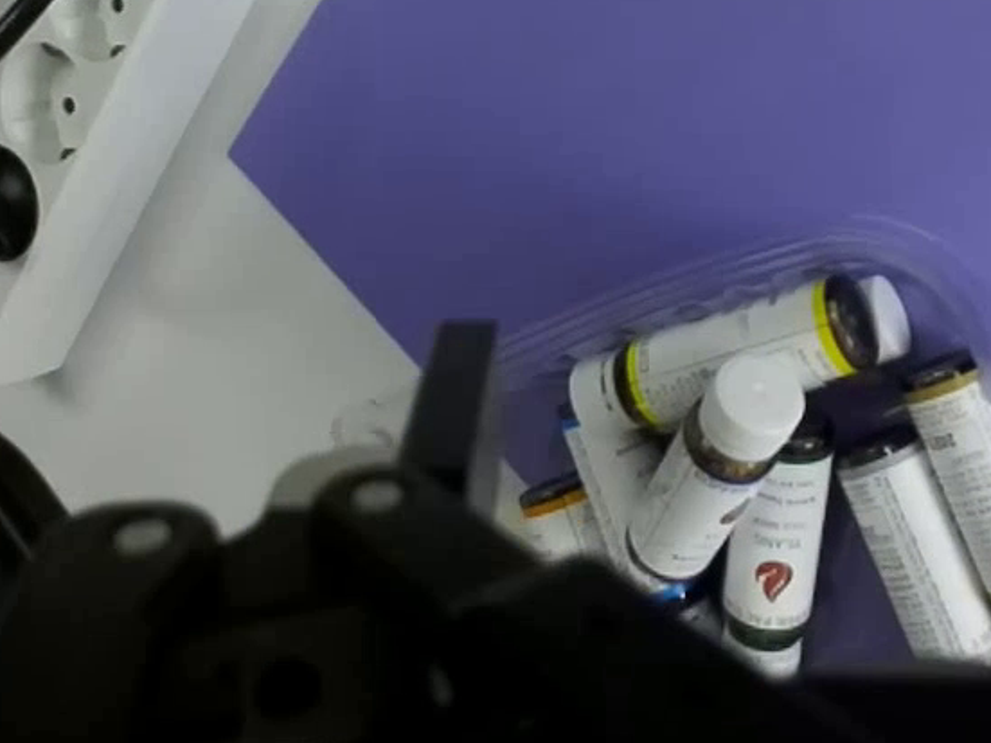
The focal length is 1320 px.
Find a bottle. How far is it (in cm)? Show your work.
Pixel: (777, 551)
Edge pixels: (730, 545), (821, 559)
Size in the image = sqrt((821 - 730)^2 + (559 - 545)^2) = 92 px
True size ≈ 2.4 cm
Distance from the camera = focal length * true size / size in the image = 1320 * 2.4 / 92 = 34.4 cm
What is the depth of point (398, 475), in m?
0.119
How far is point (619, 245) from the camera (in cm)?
38.2
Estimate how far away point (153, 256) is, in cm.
46.6
